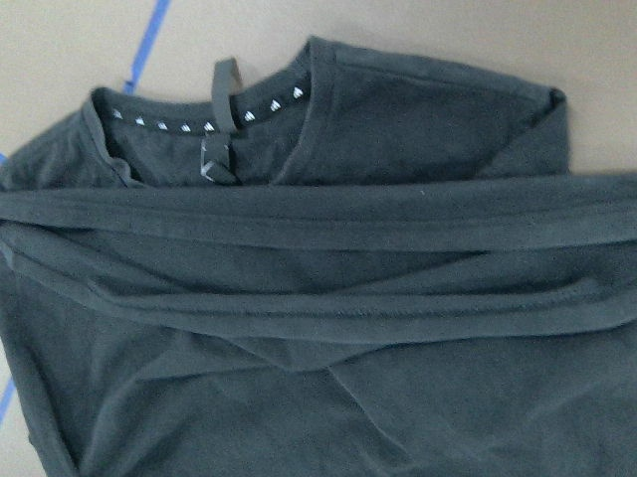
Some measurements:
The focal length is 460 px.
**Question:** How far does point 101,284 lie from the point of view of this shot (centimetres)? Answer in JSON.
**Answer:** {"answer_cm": 39.0}

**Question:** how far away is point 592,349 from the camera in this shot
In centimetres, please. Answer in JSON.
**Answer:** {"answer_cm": 29.3}

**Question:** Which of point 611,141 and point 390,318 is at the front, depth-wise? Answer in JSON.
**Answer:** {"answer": "point 611,141"}

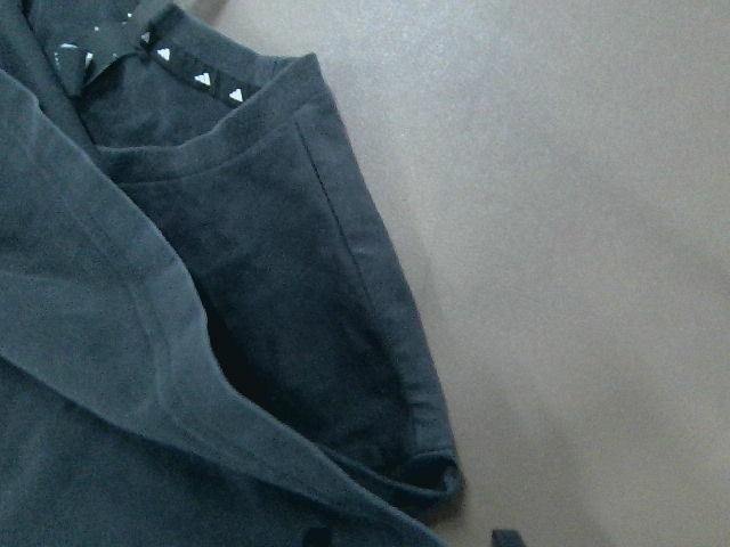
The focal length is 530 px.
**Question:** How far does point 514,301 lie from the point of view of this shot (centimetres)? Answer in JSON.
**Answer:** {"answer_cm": 17.1}

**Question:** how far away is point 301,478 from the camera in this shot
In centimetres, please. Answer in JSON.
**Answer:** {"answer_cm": 16.0}

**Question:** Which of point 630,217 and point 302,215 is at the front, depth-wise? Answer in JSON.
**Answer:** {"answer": "point 630,217"}

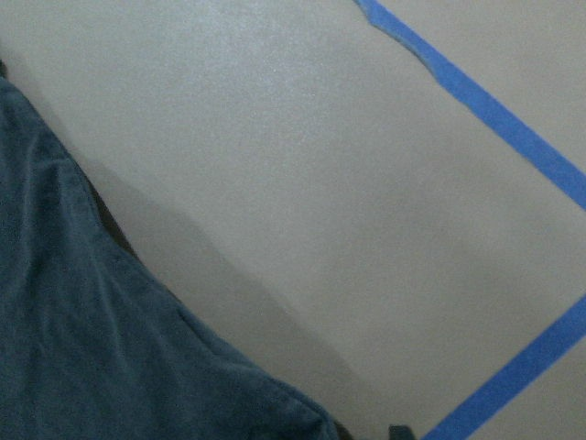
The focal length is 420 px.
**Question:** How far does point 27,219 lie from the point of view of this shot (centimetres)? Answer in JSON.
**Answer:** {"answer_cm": 21.2}

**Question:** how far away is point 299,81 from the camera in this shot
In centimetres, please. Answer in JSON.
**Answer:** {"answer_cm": 19.4}

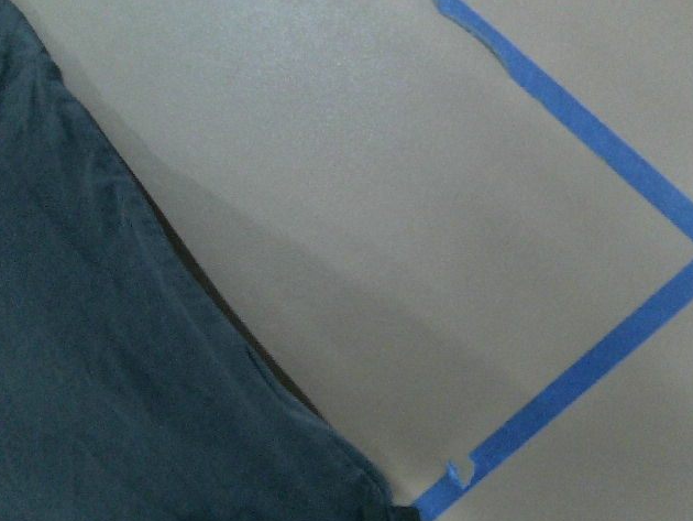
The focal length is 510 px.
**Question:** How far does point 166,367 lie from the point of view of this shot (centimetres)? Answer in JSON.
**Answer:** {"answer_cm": 21.8}

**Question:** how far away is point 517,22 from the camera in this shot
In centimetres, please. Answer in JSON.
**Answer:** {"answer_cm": 20.5}

